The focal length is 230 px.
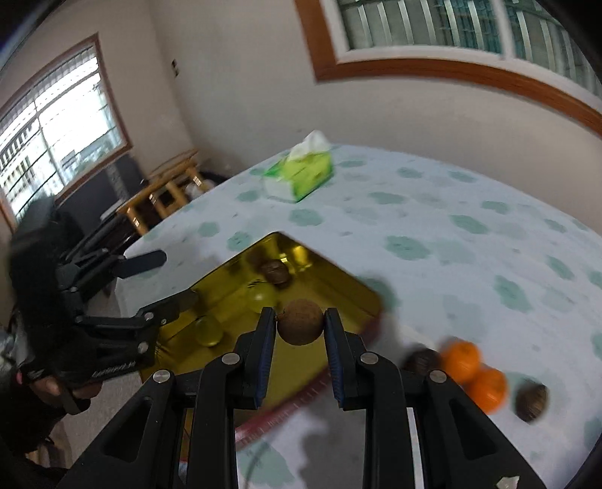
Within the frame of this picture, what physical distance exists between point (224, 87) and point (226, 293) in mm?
1587

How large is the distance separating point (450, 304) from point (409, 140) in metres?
0.677

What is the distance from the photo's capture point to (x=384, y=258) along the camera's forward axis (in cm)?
28.7

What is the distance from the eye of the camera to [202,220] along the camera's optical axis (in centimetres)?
48.1

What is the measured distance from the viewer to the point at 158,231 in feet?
1.654

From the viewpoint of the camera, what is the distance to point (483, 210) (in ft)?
1.004

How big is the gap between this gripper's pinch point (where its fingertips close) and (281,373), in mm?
113

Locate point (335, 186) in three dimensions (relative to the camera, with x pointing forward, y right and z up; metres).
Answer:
(0.452, 0.073, 0.140)

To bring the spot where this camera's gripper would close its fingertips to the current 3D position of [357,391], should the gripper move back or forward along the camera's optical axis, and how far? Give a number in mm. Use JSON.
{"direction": "back", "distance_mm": 67}

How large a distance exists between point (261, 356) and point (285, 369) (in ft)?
0.495

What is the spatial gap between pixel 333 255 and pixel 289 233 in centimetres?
9.2

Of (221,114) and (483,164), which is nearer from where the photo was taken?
(483,164)

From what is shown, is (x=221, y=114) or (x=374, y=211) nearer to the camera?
(x=374, y=211)

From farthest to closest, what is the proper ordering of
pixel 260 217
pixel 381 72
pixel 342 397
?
pixel 381 72 → pixel 260 217 → pixel 342 397

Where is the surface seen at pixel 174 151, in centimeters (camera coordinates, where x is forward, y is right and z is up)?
(225.2, -148.1, 123.6)

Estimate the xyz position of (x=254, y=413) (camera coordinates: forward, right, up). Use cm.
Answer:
(17.7, -4.2, -14.8)

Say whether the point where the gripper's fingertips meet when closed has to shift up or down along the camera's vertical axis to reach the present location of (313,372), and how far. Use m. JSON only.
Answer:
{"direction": "down", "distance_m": 0.075}

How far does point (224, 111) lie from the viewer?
1.416 metres

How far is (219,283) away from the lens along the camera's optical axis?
10.94 inches

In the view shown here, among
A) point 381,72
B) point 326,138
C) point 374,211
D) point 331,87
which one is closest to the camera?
point 374,211

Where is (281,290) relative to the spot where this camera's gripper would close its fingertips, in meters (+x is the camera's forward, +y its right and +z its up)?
(0.156, -0.023, -0.006)

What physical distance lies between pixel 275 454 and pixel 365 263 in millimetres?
242

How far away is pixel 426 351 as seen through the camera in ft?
0.539

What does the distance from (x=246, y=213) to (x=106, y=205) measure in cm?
233.8

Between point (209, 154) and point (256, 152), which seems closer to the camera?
point (256, 152)

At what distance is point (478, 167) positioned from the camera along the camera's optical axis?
520mm

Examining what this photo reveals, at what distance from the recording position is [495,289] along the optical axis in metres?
0.204
